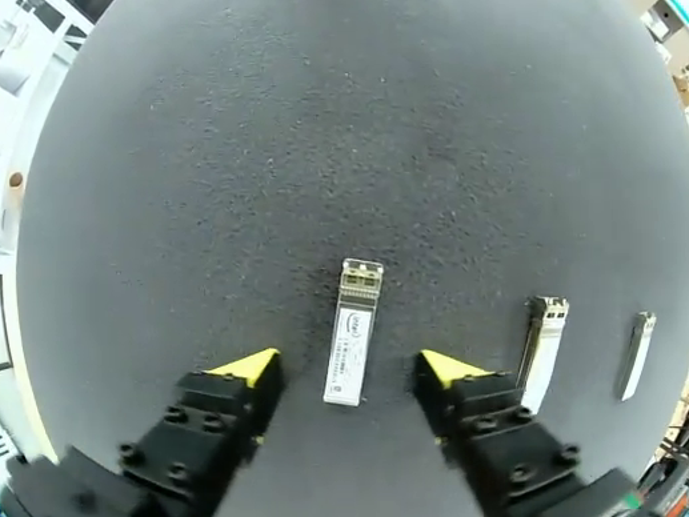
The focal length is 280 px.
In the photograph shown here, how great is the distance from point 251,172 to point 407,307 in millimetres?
81

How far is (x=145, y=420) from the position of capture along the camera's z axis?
0.347 ft

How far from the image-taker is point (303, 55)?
0.351 feet

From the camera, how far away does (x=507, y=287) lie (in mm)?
100

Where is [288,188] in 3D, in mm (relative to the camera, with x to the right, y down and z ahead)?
(-22, -27, 105)

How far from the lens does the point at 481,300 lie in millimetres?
100

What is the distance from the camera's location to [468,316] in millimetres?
100

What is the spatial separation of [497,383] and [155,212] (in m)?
0.152

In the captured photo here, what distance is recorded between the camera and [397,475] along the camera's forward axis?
99 mm

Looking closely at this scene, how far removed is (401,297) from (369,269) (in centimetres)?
1.7

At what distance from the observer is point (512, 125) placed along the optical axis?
0.332 ft

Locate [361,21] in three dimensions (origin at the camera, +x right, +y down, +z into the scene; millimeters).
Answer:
(9, -122, 106)

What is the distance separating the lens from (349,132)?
105mm

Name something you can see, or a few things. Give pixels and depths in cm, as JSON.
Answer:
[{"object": "optical module", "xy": [351, 349], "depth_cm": 9.8}]

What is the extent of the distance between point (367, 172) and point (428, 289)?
50mm
